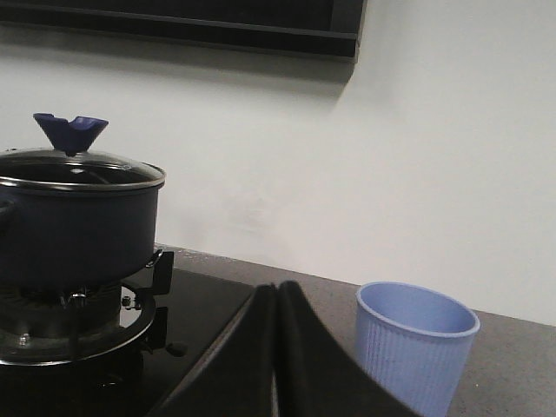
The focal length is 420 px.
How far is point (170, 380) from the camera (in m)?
0.34
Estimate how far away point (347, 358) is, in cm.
7.2
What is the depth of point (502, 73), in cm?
53.3
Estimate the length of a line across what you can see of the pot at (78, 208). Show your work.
True span ≈ 15.3 cm
Opposite edges: (82, 117), (82, 287)
Span in pixels = 287 - 117 = 170 px
